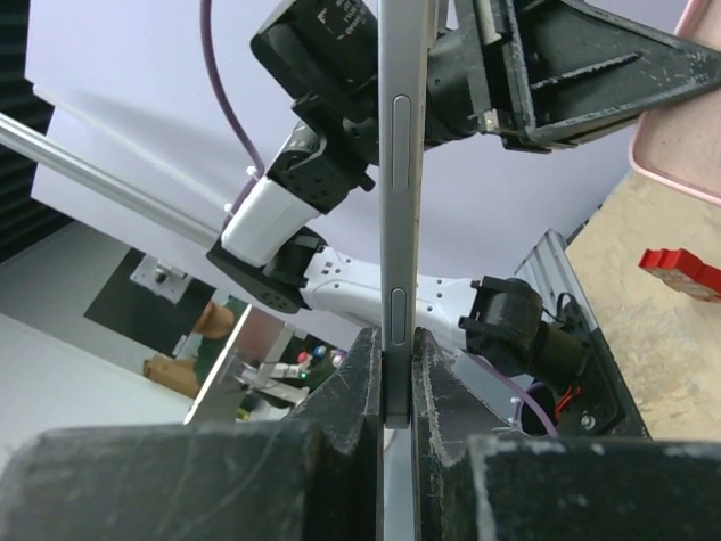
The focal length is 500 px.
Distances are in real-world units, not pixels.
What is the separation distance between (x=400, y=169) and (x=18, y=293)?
150.22 inches

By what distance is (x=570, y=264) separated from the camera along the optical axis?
68.1cm

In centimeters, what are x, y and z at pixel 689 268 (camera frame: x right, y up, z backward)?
(27.3, 0.2, -38.5)

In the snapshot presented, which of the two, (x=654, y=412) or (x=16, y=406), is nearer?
(x=654, y=412)

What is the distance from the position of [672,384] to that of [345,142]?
13.83 inches

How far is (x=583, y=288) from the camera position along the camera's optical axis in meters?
0.620

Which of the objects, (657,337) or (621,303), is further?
(621,303)

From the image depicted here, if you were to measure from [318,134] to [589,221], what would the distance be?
502 mm

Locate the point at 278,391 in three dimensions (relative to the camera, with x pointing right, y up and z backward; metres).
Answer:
(-0.282, -0.422, -1.752)

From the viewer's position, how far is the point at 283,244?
0.557 metres

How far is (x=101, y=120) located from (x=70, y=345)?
256.2cm

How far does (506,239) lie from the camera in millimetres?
802

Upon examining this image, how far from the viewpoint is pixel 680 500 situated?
0.029 m

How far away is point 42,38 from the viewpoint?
878 mm

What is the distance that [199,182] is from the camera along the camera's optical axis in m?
0.956

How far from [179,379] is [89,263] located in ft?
3.915

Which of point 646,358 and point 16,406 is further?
point 16,406

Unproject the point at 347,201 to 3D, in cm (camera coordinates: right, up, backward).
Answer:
(-1.8, 11.2, -80.5)

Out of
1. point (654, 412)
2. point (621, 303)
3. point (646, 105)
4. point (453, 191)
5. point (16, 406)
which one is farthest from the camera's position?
point (16, 406)

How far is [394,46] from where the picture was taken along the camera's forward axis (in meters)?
0.081

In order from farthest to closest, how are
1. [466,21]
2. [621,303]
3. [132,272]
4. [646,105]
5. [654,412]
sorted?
1. [132,272]
2. [621,303]
3. [654,412]
4. [466,21]
5. [646,105]

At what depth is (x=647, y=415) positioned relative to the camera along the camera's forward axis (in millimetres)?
424

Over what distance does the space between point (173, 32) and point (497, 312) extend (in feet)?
2.210
